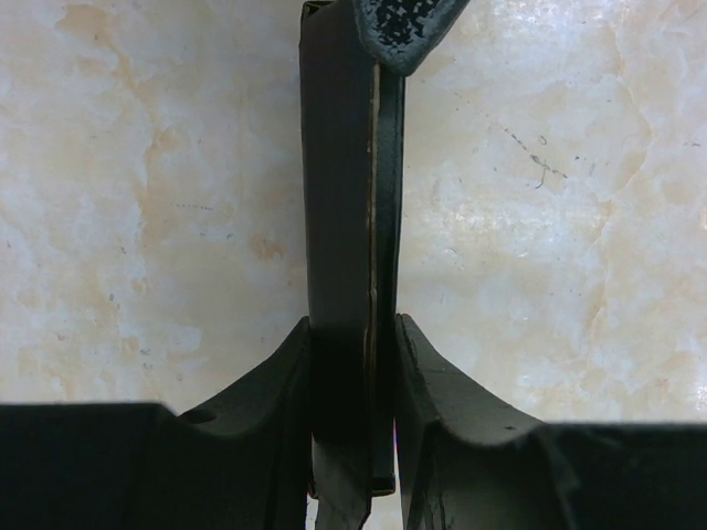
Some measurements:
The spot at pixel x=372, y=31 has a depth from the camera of 93mm.
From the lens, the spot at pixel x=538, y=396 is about 215mm away.
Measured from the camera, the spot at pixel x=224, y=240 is 204mm away.
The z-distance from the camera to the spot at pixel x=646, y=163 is 193mm.
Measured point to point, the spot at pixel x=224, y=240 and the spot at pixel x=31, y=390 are 118mm apart.
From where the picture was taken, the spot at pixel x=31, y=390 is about 221mm away.
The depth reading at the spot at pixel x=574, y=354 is 210mm.
